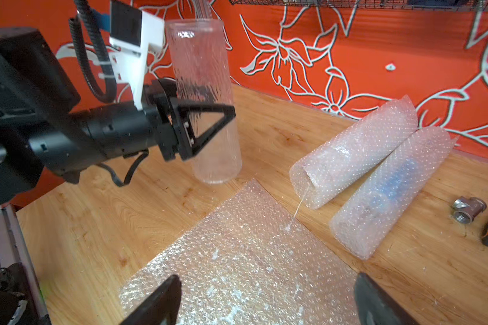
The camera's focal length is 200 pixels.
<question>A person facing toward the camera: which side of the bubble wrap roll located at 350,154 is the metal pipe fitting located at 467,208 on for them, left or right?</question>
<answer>left</answer>
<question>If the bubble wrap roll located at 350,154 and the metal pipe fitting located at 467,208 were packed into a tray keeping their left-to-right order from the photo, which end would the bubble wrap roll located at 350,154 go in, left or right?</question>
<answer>left</answer>
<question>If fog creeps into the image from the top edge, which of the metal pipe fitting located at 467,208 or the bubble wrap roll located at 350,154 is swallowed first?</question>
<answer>the bubble wrap roll</answer>
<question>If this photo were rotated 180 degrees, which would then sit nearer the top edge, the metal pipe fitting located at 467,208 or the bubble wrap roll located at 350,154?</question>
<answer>the metal pipe fitting</answer>
